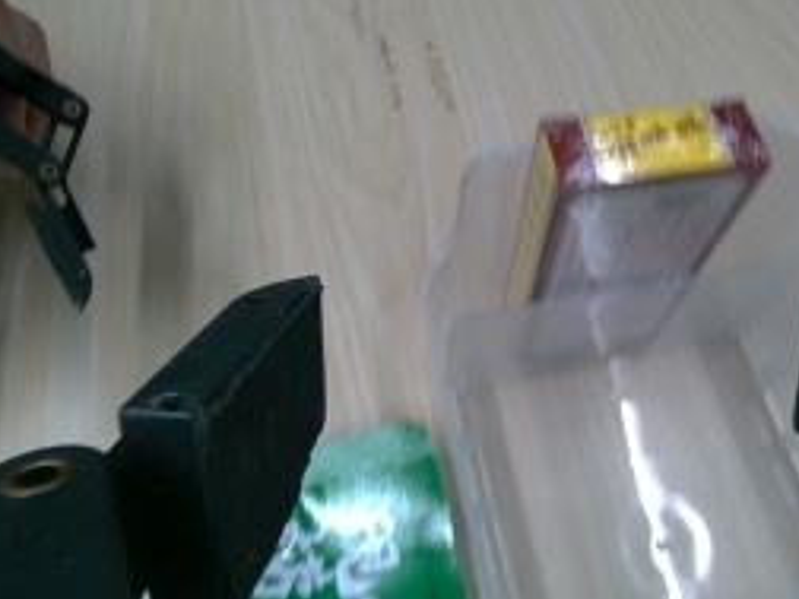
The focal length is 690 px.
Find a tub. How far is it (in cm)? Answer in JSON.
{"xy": [664, 521], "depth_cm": 25.5}
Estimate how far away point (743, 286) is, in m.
0.252
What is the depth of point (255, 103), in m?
0.338
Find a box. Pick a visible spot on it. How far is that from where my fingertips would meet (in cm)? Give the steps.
Where the fingertips would meet: pixel (548, 310), depth ~ 11.2 cm
Box: pixel (638, 213), depth ~ 19.0 cm
Ahead = object depth - fingertip depth = 19.0 - 11.2 = 7.8 cm
Right of the fingertips ~ 3.1 cm
Down from the fingertips ~ -2.2 cm
Straight-line distance = sqrt(ahead**2 + right**2 + down**2) = sqrt(7.8**2 + 3.1**2 + (-2.2)**2) = 8.7 cm
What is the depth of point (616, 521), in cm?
25.4
